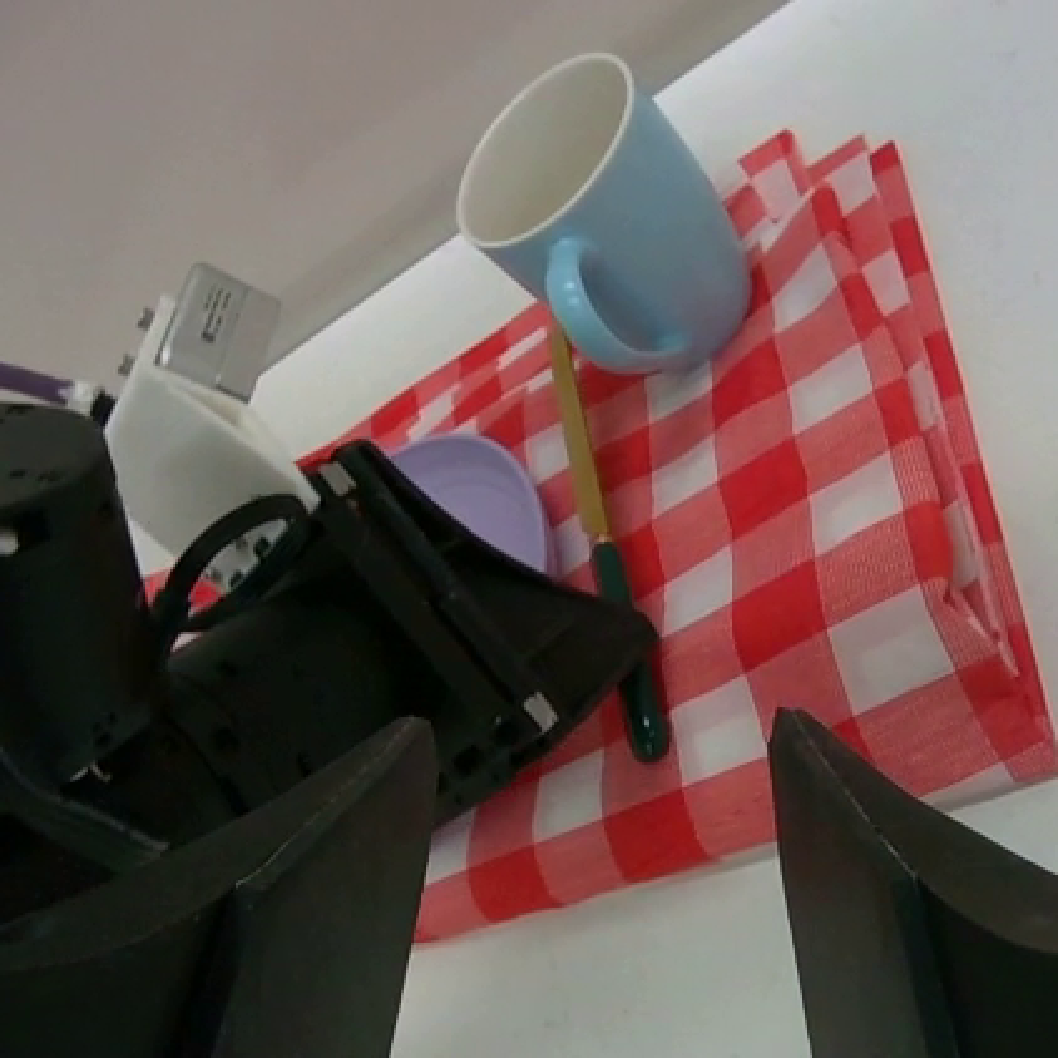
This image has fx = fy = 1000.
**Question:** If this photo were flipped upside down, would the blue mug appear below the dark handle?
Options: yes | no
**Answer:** yes

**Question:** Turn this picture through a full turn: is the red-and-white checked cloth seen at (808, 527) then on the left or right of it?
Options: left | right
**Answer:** right

